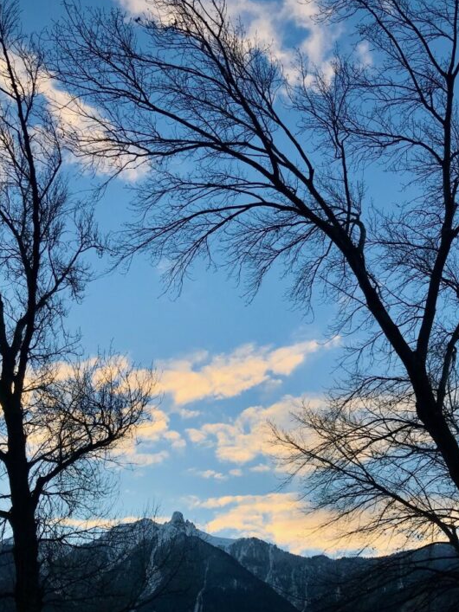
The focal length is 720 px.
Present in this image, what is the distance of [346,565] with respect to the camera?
24.9 ft

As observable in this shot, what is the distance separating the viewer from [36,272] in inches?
336

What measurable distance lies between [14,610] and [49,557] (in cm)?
84

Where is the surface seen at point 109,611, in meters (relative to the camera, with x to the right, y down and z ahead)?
(-1.32, 3.36, 7.74)

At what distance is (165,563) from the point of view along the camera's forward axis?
313 inches

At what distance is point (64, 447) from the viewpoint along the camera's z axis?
7409 mm

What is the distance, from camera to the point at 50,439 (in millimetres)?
7449

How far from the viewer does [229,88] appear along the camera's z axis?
7062mm

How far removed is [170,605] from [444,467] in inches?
169

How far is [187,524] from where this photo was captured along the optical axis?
8856 mm

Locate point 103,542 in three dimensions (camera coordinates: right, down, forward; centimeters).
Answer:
(-133, 250, 747)

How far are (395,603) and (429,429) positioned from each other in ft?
5.55

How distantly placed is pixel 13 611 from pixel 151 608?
1683mm

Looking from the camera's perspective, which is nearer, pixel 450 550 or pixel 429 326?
pixel 429 326

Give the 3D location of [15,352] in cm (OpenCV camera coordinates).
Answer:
(-242, 53, 801)

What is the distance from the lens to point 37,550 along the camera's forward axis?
7.08 metres

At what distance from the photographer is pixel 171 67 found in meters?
6.96

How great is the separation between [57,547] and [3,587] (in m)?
1.08

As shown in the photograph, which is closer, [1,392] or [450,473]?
[450,473]

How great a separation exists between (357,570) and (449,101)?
4.82 m
